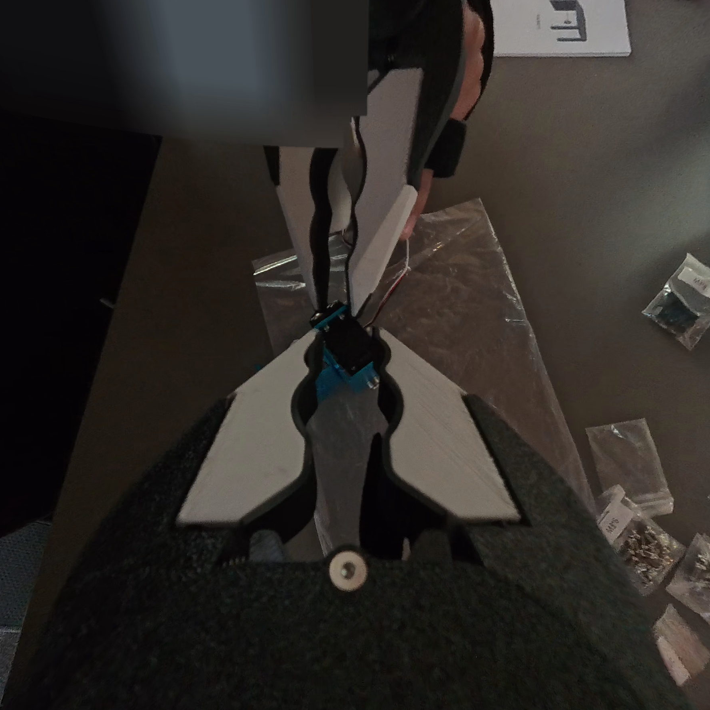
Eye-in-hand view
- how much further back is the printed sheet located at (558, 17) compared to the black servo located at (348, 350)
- 11.1 centimeters.
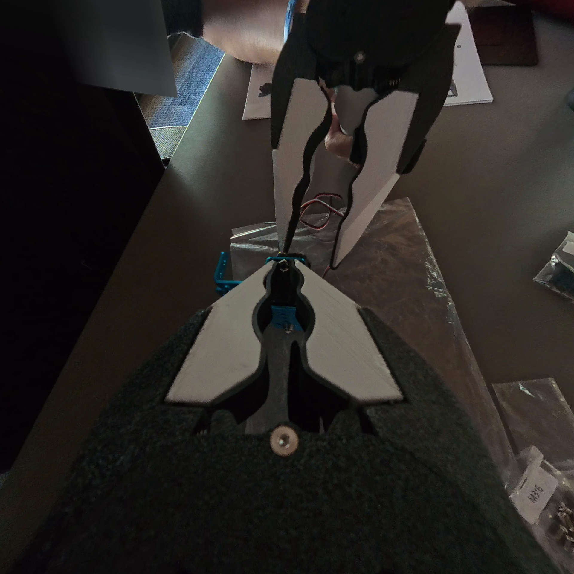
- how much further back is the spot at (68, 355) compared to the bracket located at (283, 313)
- 5.0 centimeters.
